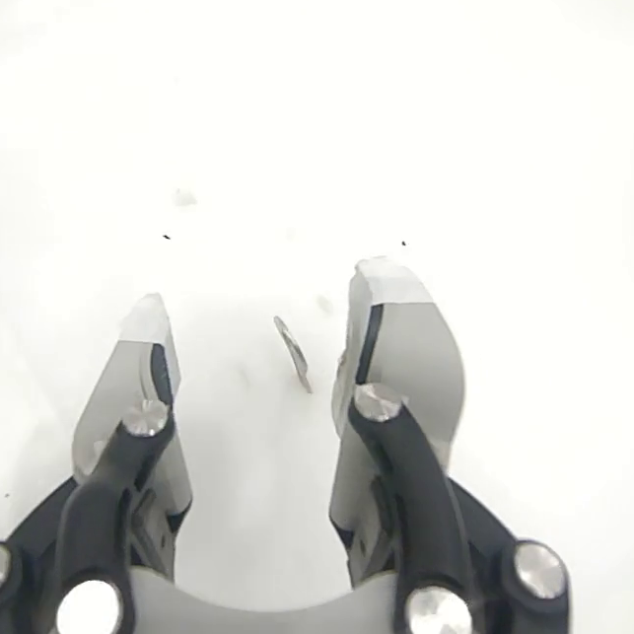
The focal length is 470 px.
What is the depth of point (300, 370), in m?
0.171
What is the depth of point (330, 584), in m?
0.157
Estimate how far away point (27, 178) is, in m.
0.175
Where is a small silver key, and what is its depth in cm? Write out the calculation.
Position in the image: (294, 352)
Opposite edges: (278, 316), (312, 391)
Span in pixels = √((312 - 278)² + (391 - 316)²) = 82 px
Actual span ≈ 3.0 cm
Distance = focal length × actual span / span in pixels = 470 × 3.0 / 82 = 17.2 cm
